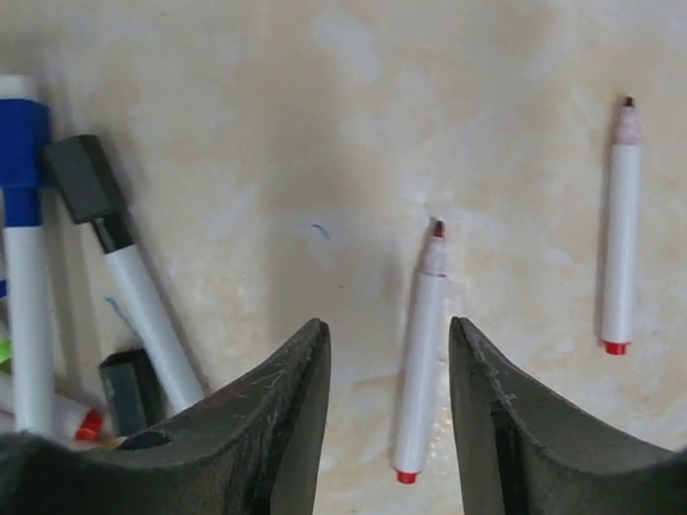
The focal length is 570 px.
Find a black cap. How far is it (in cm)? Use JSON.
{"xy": [75, 163], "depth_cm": 15.6}
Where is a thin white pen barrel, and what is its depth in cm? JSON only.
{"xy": [176, 375], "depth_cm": 17.5}
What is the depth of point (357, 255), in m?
0.184
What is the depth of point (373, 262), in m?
0.186
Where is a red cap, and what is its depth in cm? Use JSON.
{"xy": [87, 433], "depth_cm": 17.3}
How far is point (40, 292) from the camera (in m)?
0.160
